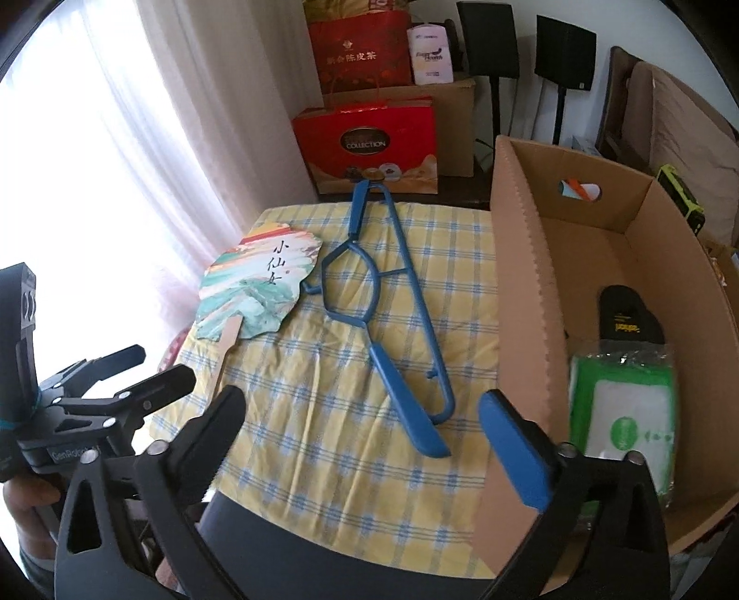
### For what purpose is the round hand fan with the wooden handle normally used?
It is normally waved by hand to move air and cool a person.

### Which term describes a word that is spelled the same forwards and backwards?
A palindrome

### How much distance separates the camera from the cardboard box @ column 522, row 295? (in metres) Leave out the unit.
0.176

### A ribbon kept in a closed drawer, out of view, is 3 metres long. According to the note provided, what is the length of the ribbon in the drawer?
3 metres

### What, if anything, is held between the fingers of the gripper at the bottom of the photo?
Nothing is held between the fingers of the gripper.

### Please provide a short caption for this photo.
Gripper above a checked tablecloth beside an open carton

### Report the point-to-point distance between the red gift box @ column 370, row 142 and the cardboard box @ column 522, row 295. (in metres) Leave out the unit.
0.548

